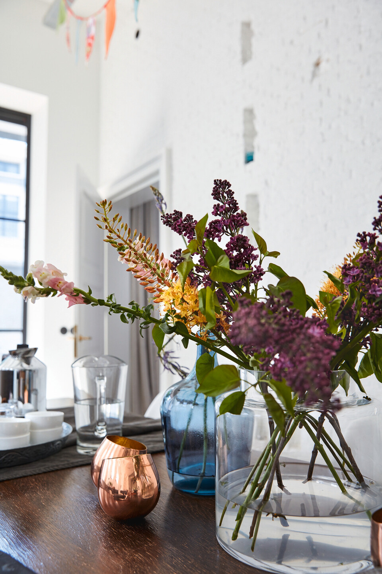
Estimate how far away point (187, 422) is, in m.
0.688
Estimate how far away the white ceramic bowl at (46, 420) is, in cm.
93.2
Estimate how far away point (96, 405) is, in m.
0.946
